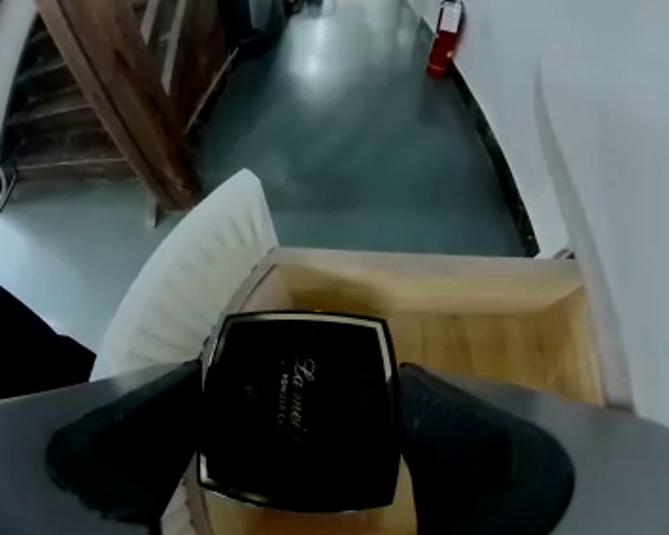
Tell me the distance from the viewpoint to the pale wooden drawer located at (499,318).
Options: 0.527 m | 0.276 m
0.276 m
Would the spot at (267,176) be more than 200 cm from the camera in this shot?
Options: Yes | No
No
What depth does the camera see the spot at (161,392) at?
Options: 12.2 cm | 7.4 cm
7.4 cm
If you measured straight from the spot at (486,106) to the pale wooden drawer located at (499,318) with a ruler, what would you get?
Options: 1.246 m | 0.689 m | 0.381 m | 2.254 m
1.246 m
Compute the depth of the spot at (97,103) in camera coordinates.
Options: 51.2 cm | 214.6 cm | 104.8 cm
51.2 cm
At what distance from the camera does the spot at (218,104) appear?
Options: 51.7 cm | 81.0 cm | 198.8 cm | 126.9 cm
126.9 cm
